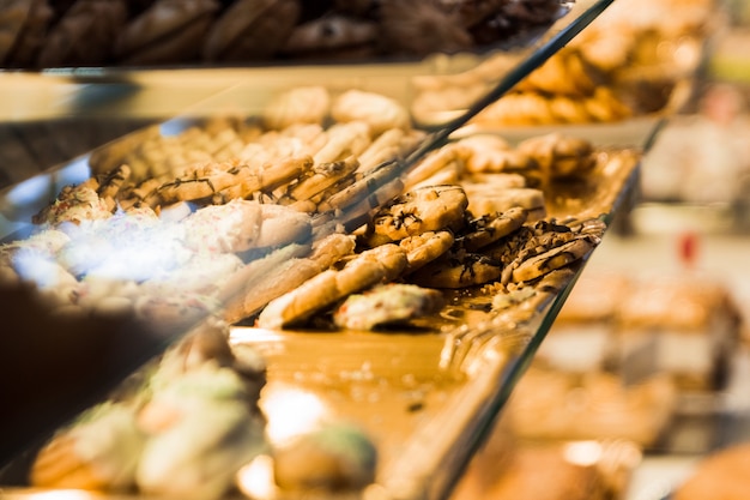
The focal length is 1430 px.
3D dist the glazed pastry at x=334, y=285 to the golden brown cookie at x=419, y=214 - 0.115m.
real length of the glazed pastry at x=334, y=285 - 0.080m.
